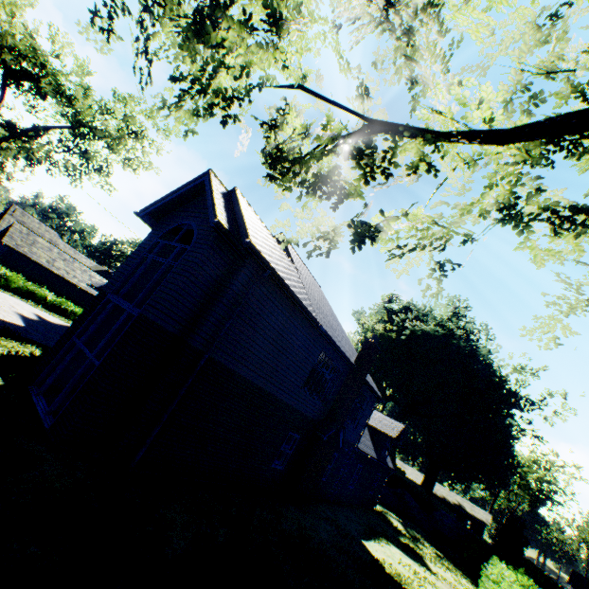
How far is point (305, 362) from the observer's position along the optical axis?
13106 millimetres

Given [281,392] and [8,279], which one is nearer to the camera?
[281,392]

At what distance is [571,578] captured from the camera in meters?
54.3

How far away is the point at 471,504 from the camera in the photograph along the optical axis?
6341 cm

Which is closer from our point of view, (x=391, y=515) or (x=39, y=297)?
(x=391, y=515)

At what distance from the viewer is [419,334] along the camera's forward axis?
4637cm

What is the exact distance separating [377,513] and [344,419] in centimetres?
1335

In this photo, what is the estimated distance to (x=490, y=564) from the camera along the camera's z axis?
58.4 ft

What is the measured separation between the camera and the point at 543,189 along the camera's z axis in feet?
9.06

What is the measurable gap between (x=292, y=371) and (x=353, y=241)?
37.2ft

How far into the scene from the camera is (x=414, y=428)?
61.3m

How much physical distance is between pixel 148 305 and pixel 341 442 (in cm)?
1243

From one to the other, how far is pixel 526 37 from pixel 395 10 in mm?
1420

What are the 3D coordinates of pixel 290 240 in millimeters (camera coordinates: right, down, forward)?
(-56, -711, 3968)

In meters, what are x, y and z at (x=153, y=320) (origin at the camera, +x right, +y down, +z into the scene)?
(-3.83, 0.71, 8.24)

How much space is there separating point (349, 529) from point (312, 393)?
14250 mm

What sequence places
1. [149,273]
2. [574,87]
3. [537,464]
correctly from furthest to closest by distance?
[537,464], [149,273], [574,87]

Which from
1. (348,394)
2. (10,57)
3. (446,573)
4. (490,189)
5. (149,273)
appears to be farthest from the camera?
(10,57)

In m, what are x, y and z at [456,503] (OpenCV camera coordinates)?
(33.17, 42.67, 61.63)

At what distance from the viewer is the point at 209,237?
9.27 meters

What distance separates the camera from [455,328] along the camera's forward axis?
4866cm

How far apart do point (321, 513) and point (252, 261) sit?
42.1 ft
